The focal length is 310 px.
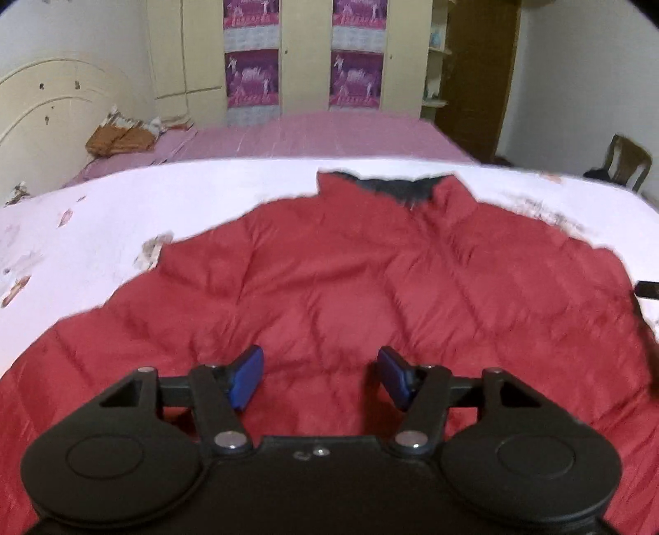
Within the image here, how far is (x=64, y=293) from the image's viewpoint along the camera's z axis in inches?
8.61

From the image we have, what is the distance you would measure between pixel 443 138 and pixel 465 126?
62.71 inches

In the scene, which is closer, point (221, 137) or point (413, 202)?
point (413, 202)

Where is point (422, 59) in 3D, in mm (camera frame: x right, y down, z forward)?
(739, -1654, 1782)

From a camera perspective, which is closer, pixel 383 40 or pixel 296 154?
pixel 296 154

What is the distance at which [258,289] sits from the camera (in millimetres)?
200

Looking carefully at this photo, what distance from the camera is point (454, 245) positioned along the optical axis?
0.258 m

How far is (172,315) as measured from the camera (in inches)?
7.06

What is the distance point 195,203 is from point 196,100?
2120mm

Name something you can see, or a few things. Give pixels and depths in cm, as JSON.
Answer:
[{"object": "red jacket", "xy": [329, 296], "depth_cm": 20.0}, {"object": "white sheet", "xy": [124, 214], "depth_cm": 31.7}]

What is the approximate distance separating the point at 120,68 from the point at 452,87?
8.891ft

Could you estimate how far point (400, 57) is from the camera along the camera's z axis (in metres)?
1.780

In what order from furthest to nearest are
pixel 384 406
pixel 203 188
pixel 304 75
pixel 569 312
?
pixel 304 75 > pixel 203 188 > pixel 569 312 > pixel 384 406

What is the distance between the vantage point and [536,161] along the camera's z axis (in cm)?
234.7

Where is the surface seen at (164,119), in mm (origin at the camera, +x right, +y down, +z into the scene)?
(-1211, -1225, 1891)

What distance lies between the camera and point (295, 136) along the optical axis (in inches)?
53.03

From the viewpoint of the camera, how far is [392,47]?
171.9 centimetres

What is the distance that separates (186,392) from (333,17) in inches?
92.63
